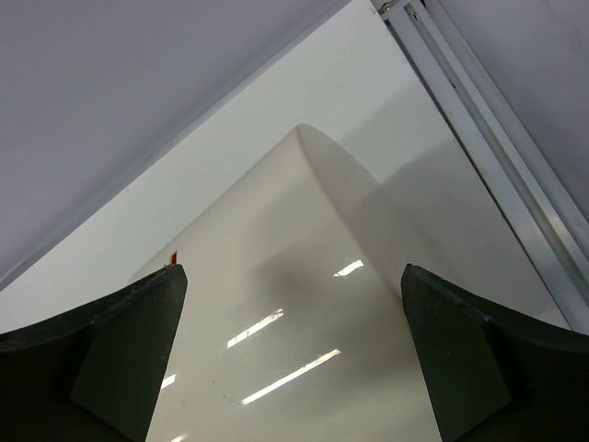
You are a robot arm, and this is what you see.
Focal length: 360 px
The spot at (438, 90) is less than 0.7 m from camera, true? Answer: Yep
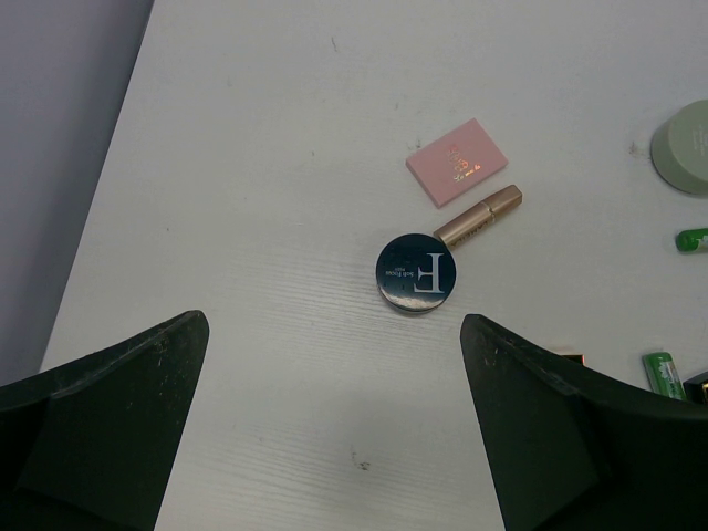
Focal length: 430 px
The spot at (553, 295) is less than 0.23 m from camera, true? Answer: Nope
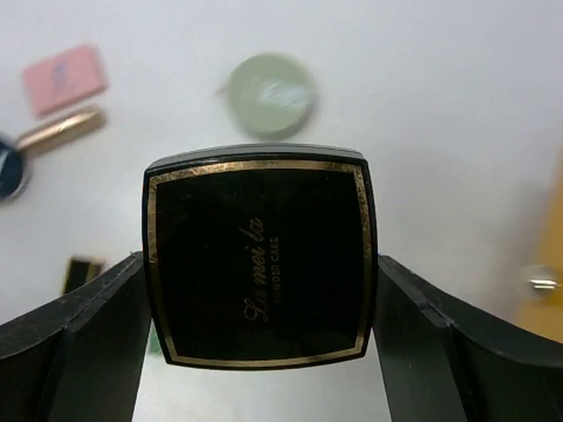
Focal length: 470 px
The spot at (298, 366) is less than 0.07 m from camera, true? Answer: Nope
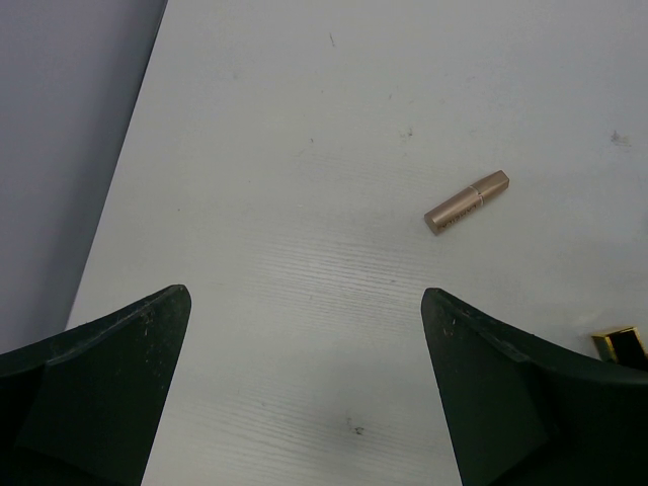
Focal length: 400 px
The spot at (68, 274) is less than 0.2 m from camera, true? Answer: Nope
